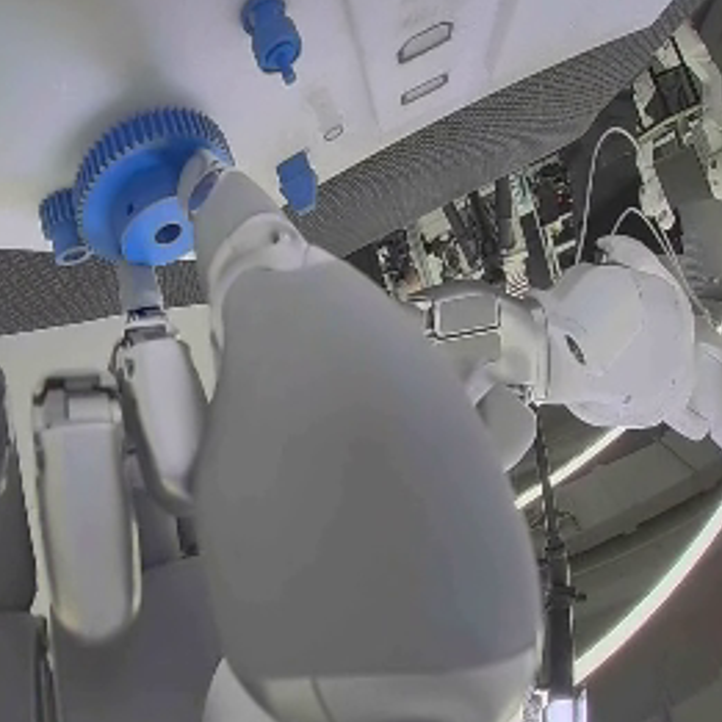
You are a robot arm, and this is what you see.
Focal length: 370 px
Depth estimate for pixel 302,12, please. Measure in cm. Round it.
10 cm
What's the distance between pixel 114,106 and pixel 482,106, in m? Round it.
0.26 m
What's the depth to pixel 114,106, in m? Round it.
0.09 m
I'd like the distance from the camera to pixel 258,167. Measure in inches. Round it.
7 in
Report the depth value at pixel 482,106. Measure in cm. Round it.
26 cm
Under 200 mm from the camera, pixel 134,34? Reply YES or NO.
YES
